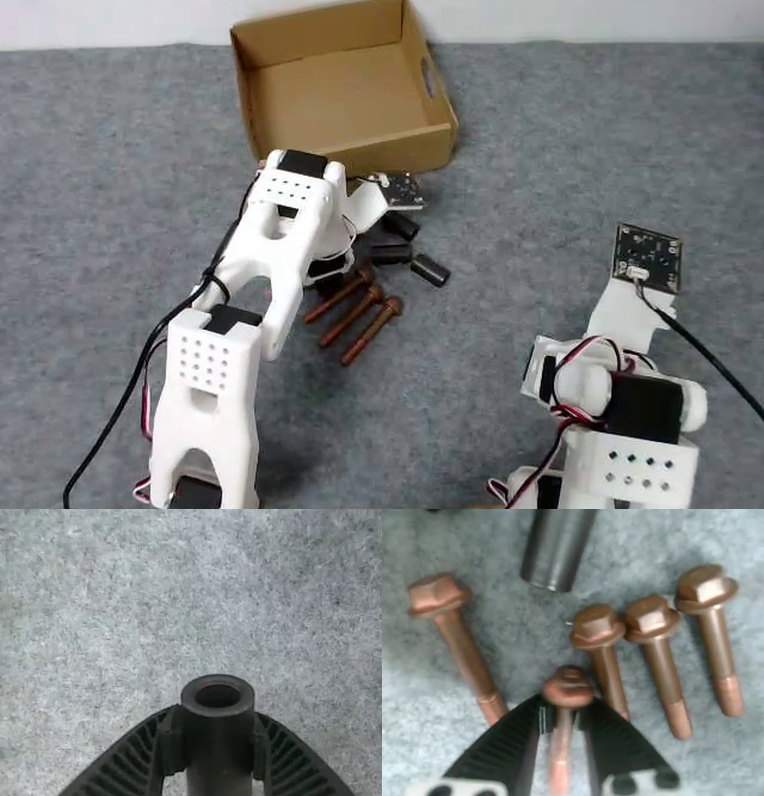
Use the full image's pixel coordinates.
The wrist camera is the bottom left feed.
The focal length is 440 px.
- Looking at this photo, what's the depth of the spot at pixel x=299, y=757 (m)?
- Maybe 0.11 metres.
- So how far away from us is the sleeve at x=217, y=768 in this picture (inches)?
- Looks like 5 inches.
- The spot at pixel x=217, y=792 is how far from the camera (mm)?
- Somewhere near 128 millimetres.
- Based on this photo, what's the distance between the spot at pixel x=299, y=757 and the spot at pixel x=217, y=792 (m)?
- I'd say 0.03 metres.
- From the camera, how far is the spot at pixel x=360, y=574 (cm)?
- Approximately 21 centimetres.
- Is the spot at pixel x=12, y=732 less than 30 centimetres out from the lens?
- Yes
